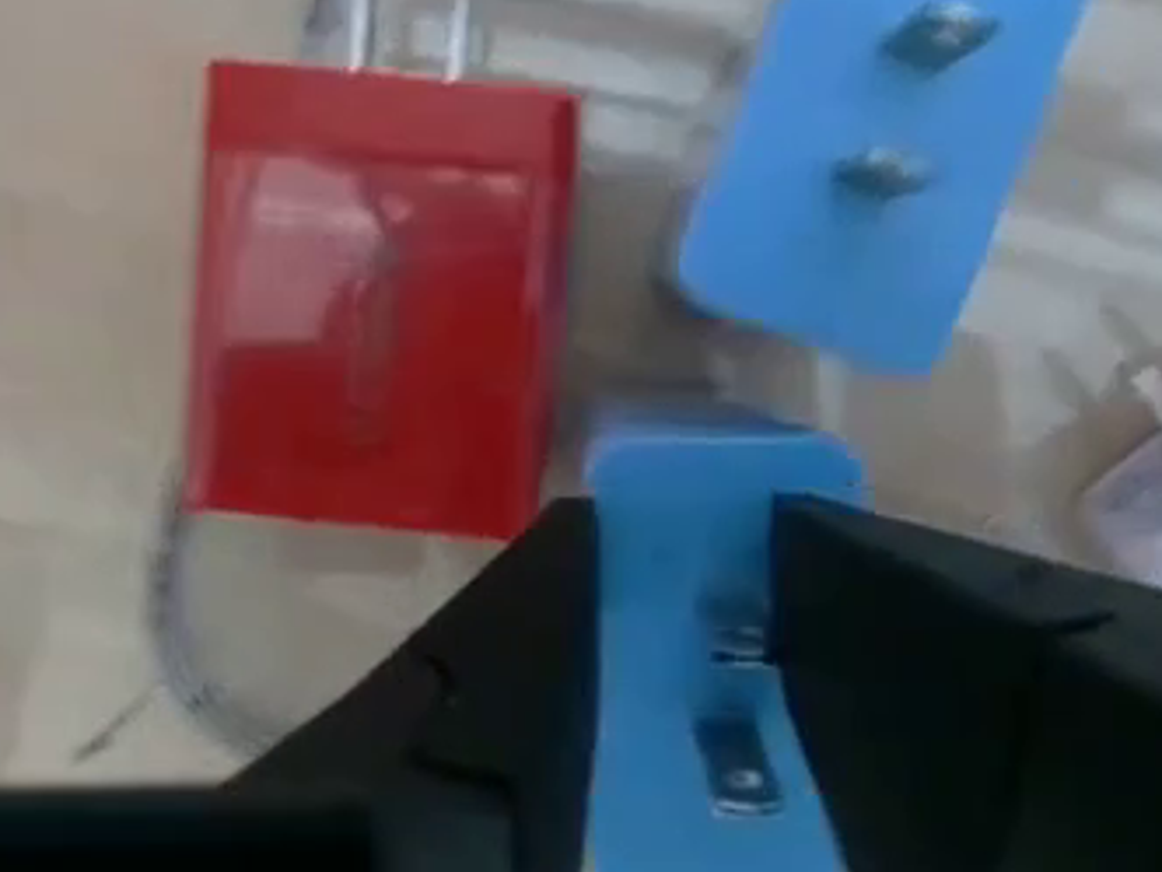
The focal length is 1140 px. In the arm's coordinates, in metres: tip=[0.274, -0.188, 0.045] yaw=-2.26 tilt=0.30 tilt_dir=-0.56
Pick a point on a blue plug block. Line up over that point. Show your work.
Blue plug block: at (694, 649)
Where the gripper would land: (701, 549)
Error right in the image ~ -0.001 m
Error up in the image ~ -0.008 m
Image right, in the arm's axes = (cos(yaw), sin(yaw)) = (cos(-2.26), sin(-2.26)) = (-0.636, -0.772)
Image up, in the arm's axes = (-sin(yaw), cos(yaw)) = (0.772, -0.636)
Move = error right * image right + error up * image up = -0.001 * (-0.636, -0.772) + (-0.008) * (0.772, -0.636) = (-0.006, 0.006) m
Target = tip + move = (0.274, -0.188) + (-0.006, 0.006) = (0.268, -0.182) m
Length of the move = sqrt((-0.006)**2 + 0.006**2) = 0.008 m
Lined up already (within 0.02 m)? 0.008 < 0.02, so yes
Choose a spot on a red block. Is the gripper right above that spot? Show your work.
Red block: at (379, 288)
Where the gripper would land: (701, 549)
Error right in the image ~ -0.037 m
Error up in the image ~ 0.025 m
Image right, in the arm's axes = (cos(yaw), sin(yaw)) = (cos(-2.26), sin(-2.26)) = (-0.636, -0.772)
Image up, in the arm's axes = (-sin(yaw), cos(yaw)) = (0.772, -0.636)
Move = error right * image right + error up * image up = -0.037 * (-0.636, -0.772) + 0.025 * (0.772, -0.636) = (0.043, 0.013) m
Target = tip + move = (0.274, -0.188) + (0.043, 0.013) = (0.317, -0.175) m
Length of the move = sqrt(0.043**2 + 0.013**2) = 0.045 m
Lined up (within 0.02 m)? 0.045 >= 0.02, so no
